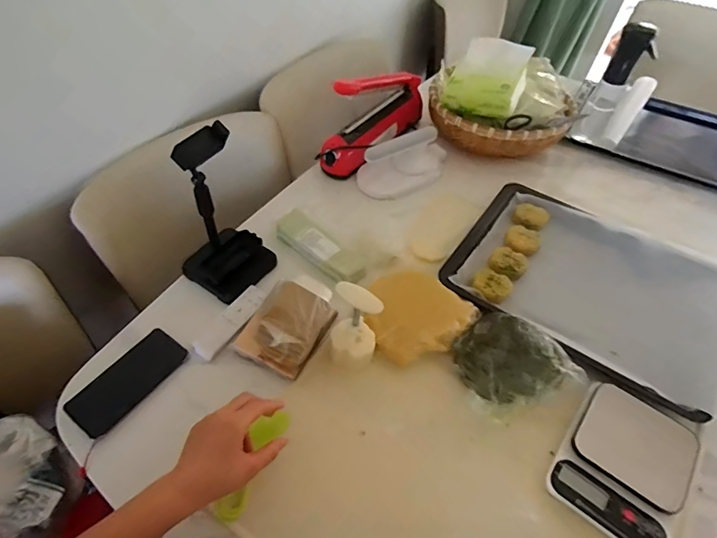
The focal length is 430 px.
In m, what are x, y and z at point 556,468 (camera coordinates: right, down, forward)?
(0.237, 0.241, 0.546)

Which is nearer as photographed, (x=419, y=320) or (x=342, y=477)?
(x=342, y=477)

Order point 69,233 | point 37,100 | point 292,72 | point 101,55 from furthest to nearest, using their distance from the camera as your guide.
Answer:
point 292,72 > point 69,233 > point 101,55 > point 37,100

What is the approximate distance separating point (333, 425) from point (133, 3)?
65.2cm

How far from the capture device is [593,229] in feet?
2.60

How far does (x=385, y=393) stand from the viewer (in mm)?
591

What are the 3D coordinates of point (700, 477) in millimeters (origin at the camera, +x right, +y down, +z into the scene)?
(422, 260, 577)

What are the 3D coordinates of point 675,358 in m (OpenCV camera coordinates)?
(0.453, 0.129, 0.666)

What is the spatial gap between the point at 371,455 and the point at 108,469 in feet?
1.11

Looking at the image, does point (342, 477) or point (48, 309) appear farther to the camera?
point (48, 309)

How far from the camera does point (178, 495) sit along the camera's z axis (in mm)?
418

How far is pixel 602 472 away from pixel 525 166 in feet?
2.08

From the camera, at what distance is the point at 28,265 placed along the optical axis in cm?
61.9

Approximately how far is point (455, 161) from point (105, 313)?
79.2 centimetres

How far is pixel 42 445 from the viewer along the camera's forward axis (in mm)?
536

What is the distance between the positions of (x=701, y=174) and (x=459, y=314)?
0.69 m

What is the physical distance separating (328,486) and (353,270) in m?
0.32

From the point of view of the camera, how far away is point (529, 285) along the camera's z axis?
763mm

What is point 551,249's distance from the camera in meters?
0.79

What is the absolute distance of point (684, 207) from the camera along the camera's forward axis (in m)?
0.91

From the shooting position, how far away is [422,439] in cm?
56.0

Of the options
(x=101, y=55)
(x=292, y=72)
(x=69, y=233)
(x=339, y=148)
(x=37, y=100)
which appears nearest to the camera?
(x=37, y=100)

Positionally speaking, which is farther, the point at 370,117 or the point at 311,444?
the point at 370,117
